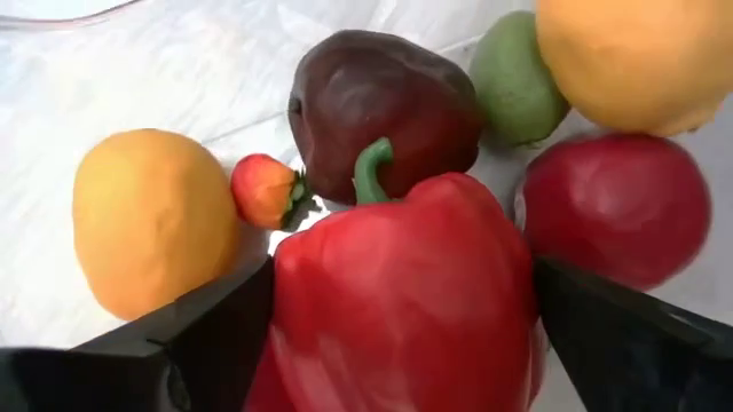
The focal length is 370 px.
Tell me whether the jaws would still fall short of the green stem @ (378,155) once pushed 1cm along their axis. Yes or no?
Yes
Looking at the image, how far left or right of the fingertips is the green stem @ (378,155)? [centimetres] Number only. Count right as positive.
-0.8
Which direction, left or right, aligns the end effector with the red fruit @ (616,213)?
right
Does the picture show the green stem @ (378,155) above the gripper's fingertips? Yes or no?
Yes
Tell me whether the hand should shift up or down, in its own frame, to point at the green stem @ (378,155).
up
